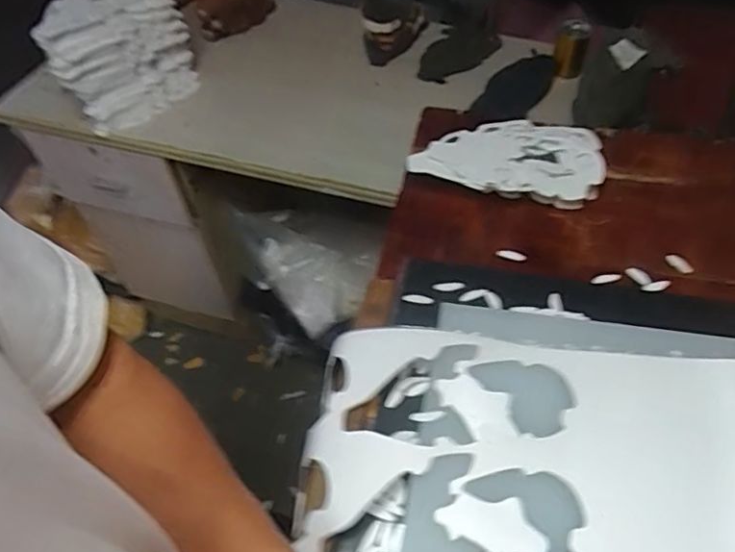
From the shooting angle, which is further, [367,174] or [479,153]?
[367,174]

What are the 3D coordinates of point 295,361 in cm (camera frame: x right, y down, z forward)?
(-18.7, 23.6, 161.9)

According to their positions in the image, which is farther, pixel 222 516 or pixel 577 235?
pixel 577 235

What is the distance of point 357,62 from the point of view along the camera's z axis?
123.2 cm

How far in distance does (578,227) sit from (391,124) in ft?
1.632

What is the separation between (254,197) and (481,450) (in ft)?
3.116

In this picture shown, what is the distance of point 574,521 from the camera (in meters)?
0.473

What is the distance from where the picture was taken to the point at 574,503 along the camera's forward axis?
0.483 metres

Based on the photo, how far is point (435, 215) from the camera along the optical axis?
764 millimetres

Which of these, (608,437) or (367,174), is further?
(367,174)

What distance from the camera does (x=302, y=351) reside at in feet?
5.171

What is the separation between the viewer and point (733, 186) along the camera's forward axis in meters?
0.724

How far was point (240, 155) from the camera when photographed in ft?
3.479

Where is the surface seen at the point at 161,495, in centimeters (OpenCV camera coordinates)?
(-12.9, 14.1, 38.7)

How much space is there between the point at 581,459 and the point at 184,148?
89.1 cm

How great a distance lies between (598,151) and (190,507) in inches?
25.24

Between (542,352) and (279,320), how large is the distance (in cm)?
101.3

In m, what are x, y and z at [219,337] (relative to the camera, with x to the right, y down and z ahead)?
(-0.398, 0.173, 1.678)

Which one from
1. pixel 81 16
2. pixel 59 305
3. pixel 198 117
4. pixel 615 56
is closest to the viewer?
pixel 59 305

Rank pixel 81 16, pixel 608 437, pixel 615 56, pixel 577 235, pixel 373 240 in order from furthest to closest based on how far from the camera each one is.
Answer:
pixel 373 240 > pixel 81 16 > pixel 615 56 > pixel 577 235 > pixel 608 437

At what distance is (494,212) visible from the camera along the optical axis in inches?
29.85

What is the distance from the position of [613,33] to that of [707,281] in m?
0.603

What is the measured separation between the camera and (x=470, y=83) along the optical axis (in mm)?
1152
